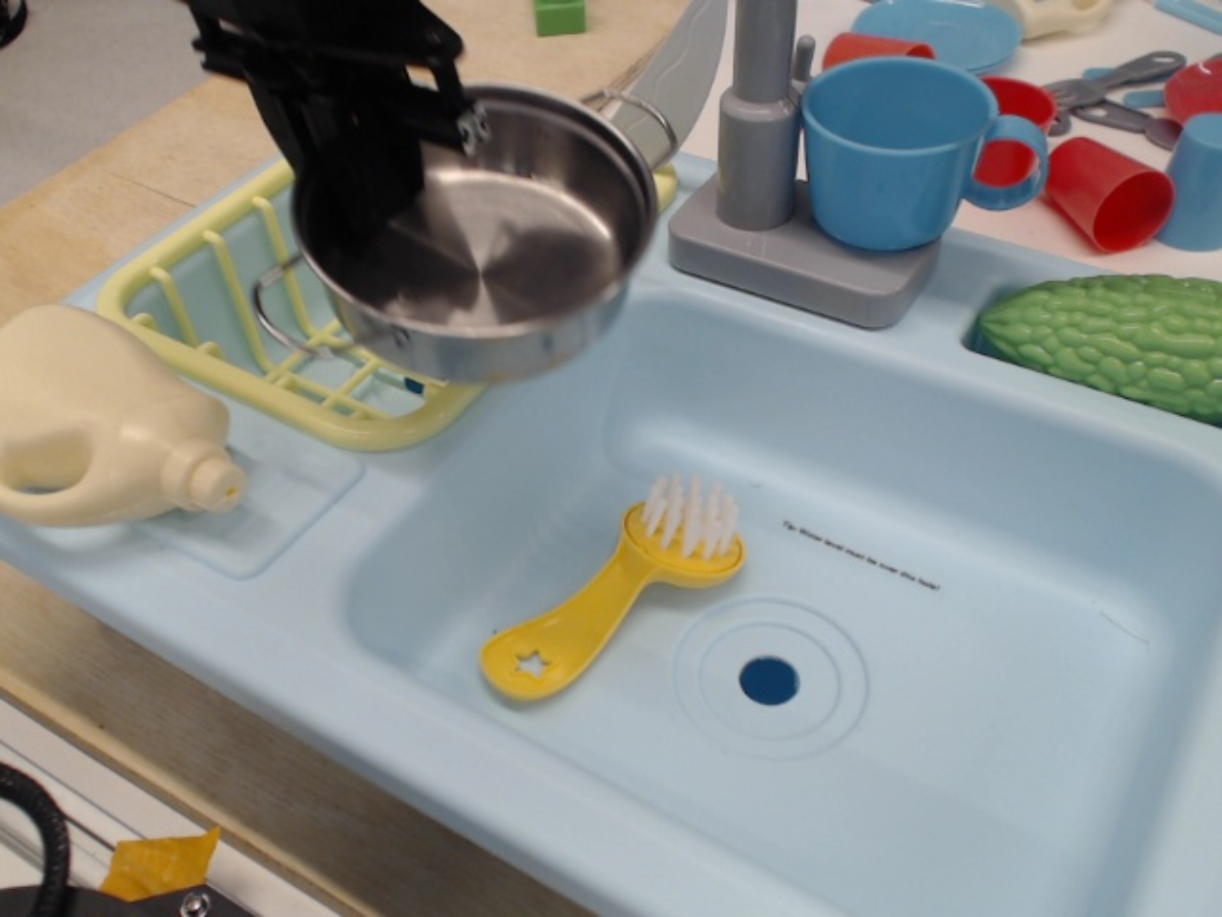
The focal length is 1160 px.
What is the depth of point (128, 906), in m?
0.263
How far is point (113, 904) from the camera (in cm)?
26.3
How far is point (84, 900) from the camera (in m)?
0.264
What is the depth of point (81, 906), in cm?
26.3
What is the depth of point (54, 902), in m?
0.264
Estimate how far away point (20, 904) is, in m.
0.264
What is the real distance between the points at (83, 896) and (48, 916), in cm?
0.8
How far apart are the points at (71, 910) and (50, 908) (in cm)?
0.5
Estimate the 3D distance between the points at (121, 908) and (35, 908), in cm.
2.0
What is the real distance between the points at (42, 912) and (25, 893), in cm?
0.7
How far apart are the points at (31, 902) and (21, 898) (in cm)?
0.3
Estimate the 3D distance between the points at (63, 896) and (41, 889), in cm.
0.6
